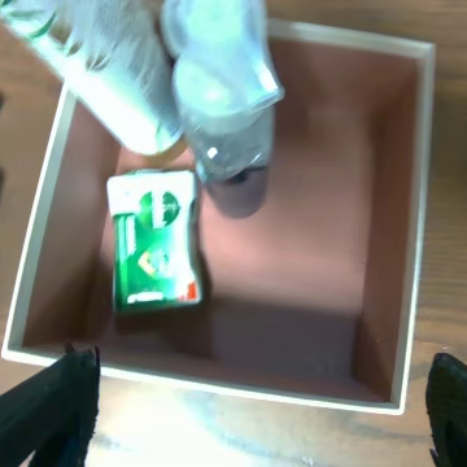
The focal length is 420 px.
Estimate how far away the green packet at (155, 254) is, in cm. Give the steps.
Real size ~ 8.9 cm
Endpoints: (150, 170), (159, 308)
Apparent size = sqrt((159 - 150)**2 + (308 - 170)**2) = 138 px
Depth = focal length * real size / apparent size = 420 * 8.9 / 138 = 27.1 cm
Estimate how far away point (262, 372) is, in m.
0.281
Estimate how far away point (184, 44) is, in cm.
15.8
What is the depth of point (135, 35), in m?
0.185
